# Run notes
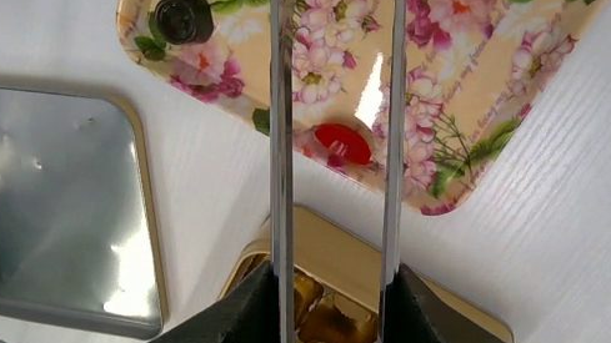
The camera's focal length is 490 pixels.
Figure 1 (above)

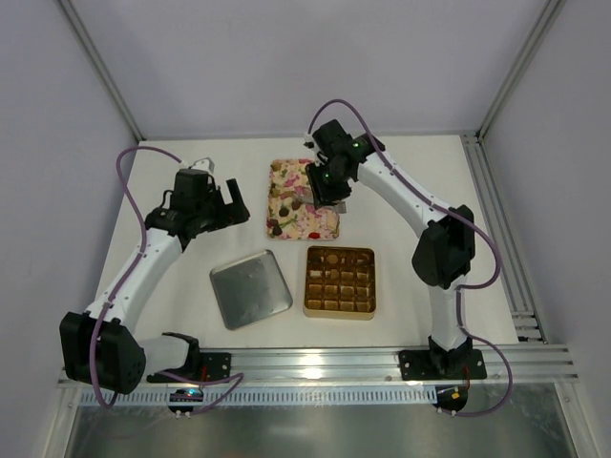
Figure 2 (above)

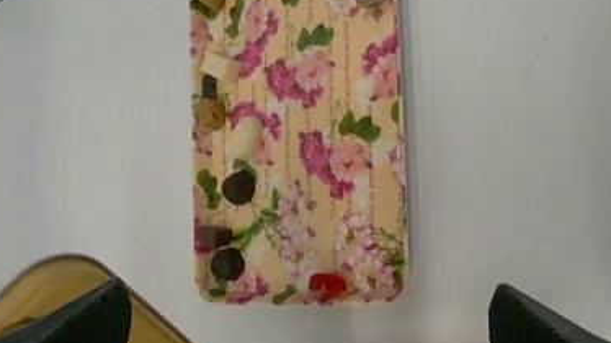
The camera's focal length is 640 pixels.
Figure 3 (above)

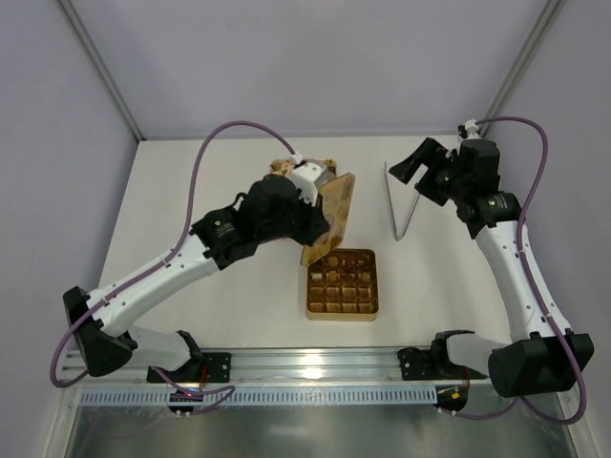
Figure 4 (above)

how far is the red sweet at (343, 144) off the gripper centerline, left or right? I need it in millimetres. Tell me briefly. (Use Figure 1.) Roughly 2 millimeters right.
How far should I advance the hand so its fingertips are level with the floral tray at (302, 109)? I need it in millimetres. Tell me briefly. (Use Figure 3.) Approximately 307 millimeters.
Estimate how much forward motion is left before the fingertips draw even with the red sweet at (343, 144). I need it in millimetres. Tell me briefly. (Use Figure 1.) Approx. 118 millimeters.
